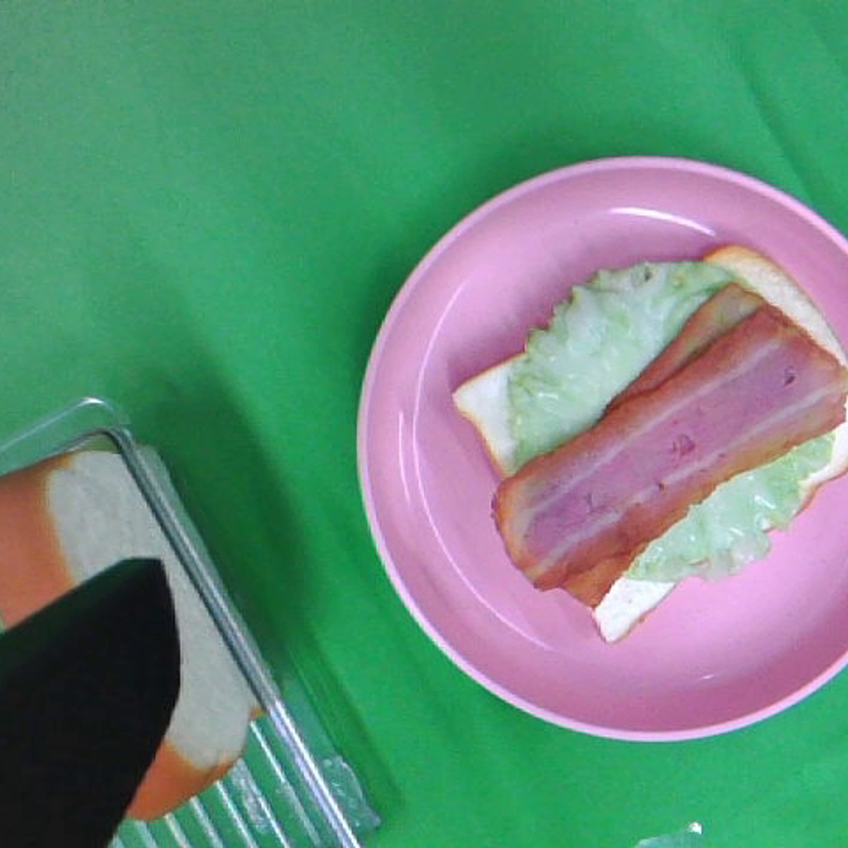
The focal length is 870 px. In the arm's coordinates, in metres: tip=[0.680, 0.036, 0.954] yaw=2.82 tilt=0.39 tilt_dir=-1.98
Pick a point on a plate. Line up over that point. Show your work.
Plate: at (739, 645)
Going straight down, the gripper lands at: (496, 486)
Error right in the image ≈ 0.094 m
Error up in the image ≈ -0.061 m
Image right, in the arm's axes = (cos(yaw), sin(yaw)) = (cos(2.82), sin(2.82)) = (-0.949, 0.316)
Image up, in the arm's axes = (-sin(yaw), cos(yaw)) = (-0.316, -0.949)
Move = error right · image right + error up · image up = 0.094 · (-0.949, 0.316) + (-0.061) · (-0.316, -0.949) = (-0.070, 0.088) m
New position = tip + move = (0.680, 0.036) + (-0.070, 0.088) = (0.610, 0.124) m
Length of the move = √((-0.070)² + 0.088²) = 0.112 m
Lined up already (within 0.02 m)? 0.112 ≥ 0.02, so no
